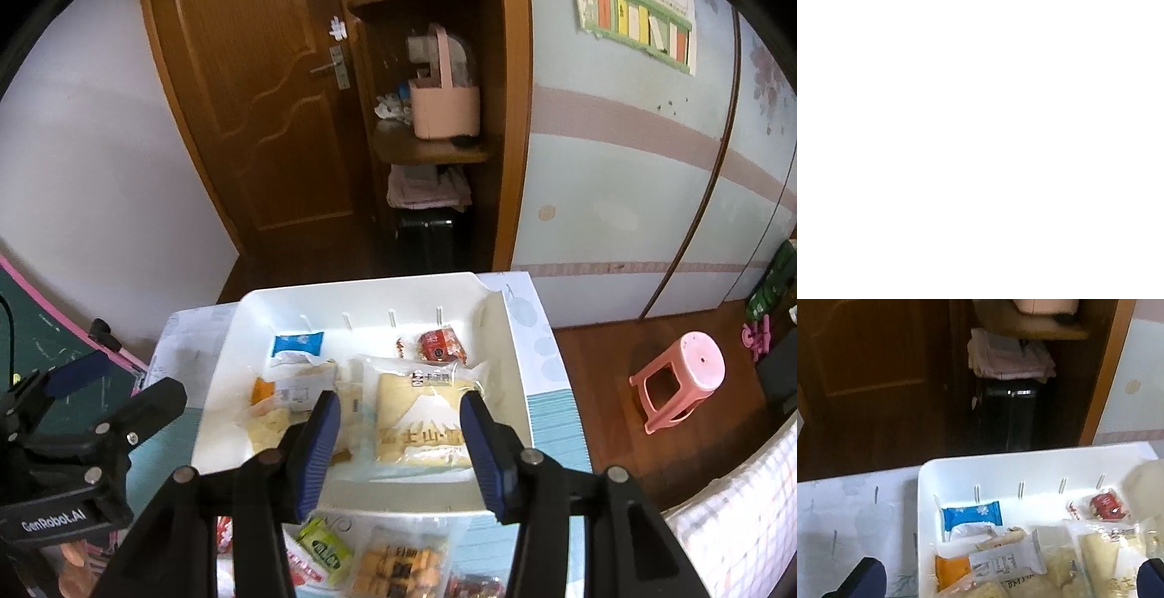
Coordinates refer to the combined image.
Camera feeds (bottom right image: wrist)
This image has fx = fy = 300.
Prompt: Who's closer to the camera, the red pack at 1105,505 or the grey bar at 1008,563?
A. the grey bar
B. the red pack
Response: A.

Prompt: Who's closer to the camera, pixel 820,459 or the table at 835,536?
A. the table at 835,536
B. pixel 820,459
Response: A.

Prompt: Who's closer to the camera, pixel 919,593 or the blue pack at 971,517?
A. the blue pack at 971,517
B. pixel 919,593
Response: B.

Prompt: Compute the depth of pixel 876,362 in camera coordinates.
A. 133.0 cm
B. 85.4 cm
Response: A.

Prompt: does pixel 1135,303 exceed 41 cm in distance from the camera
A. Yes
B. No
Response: A.

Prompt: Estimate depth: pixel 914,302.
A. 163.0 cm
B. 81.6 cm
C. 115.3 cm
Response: C.

